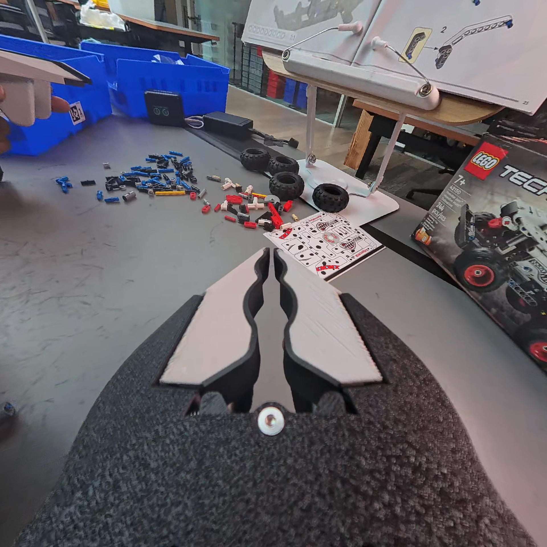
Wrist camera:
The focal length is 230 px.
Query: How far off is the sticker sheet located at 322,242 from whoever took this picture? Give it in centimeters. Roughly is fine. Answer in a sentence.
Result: The camera is 31 cm from the sticker sheet located at 322,242.
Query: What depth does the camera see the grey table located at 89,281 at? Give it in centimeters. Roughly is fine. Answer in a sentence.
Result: It's 21 cm away.
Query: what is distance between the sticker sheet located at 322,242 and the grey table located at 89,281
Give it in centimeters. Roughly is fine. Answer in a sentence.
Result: My estimate is 26 cm.
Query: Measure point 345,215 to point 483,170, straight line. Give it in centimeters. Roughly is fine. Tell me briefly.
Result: Around 16 cm.
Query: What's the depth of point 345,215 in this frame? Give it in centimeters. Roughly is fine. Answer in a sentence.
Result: The depth is 36 cm.
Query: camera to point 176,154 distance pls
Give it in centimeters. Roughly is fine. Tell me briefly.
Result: Depth: 43 cm.
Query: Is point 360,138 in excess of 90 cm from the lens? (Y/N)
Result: Y
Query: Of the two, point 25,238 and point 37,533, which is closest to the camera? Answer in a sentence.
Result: Point 37,533 is the nearer one.
